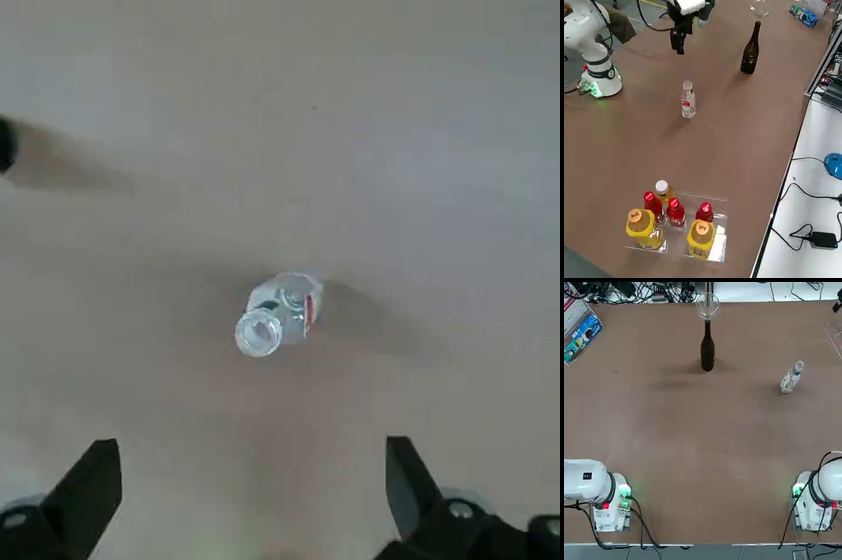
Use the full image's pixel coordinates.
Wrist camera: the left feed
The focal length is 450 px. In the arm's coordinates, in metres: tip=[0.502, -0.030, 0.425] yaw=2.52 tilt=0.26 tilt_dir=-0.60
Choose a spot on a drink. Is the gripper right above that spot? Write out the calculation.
Drink: pixel (276, 314)
Where the gripper would land: (364, 285)
Offset right in the picture: about -0.063 m
Offset up in the picture: about -0.005 m
Picture right, in the arm's axes = (cos(yaw), sin(yaw)) = (cos(2.52), sin(2.52)) = (-0.813, 0.582)
Picture up, in the arm's axes = (-sin(yaw), cos(yaw)) = (-0.582, -0.813)
Move = offset right * picture right + offset up * picture up = -0.063 * (-0.813, 0.582) + (-0.005) * (-0.582, -0.813) = (0.054, -0.033) m
Goal = tip + move = (0.502, -0.030) + (0.054, -0.033) = (0.556, -0.063) m
Distance to move = sqrt(0.054^2 + (-0.033)^2) = 0.063 m
Lined up (within 0.02 m)? 0.063 >= 0.02, so no
